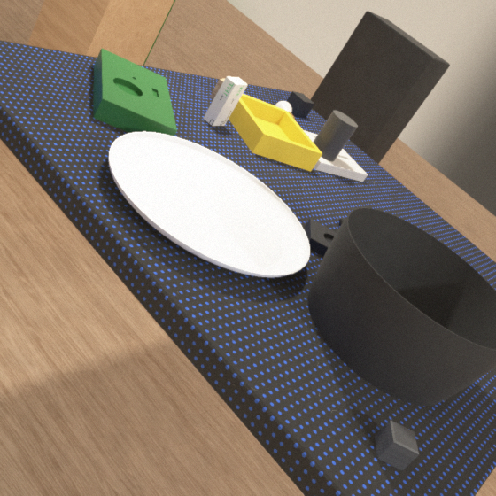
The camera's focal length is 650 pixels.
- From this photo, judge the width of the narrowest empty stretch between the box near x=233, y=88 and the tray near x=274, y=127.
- 2.4 centimetres.
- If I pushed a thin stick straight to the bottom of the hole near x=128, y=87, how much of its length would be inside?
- 0.7 centimetres.
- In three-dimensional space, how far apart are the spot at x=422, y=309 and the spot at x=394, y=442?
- 27.4 centimetres.
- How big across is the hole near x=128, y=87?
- 4.1 centimetres.
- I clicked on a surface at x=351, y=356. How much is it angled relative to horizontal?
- 76°.
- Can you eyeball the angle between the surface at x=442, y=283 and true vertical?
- 8°.
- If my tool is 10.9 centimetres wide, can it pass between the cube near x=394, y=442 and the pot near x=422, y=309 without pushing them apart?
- No.
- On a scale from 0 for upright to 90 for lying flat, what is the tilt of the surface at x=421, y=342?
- 5°.
